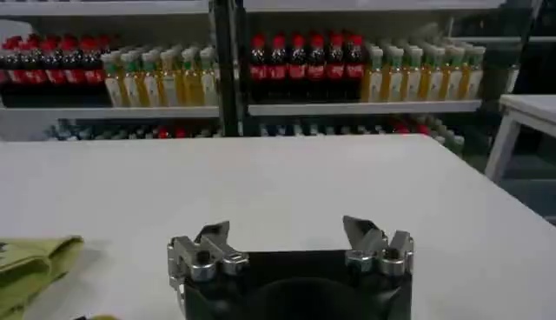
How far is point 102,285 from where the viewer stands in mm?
277

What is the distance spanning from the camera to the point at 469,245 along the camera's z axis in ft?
1.043

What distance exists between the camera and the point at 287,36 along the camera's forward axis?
1.050 metres

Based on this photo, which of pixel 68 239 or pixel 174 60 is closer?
pixel 68 239

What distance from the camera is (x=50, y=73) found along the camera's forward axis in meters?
1.036

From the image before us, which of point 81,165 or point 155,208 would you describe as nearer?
point 155,208

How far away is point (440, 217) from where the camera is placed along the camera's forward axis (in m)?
0.363

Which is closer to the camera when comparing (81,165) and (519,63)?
(81,165)

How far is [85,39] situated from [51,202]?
2.978ft

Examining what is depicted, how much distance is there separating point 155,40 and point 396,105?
42.38 inches

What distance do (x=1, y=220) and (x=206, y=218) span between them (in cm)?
26.8

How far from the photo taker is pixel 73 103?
1.076m

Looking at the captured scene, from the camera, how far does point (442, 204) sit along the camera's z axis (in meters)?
0.387

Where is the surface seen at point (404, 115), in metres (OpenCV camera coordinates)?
(0.568, -0.224, 1.291)

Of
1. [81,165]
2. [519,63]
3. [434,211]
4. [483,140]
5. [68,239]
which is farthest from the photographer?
[483,140]

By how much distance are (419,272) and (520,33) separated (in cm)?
106.8

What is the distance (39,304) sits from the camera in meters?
0.259

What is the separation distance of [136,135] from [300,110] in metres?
0.720

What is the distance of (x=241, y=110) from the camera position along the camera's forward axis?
101.9cm

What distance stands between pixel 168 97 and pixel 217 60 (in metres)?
0.280

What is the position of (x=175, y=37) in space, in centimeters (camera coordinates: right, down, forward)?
(-47.0, -56.8, 126.8)

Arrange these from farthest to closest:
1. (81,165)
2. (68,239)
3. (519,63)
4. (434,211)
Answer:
(519,63)
(81,165)
(434,211)
(68,239)

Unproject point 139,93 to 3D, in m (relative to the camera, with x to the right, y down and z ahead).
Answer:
(-0.534, -0.268, 1.068)
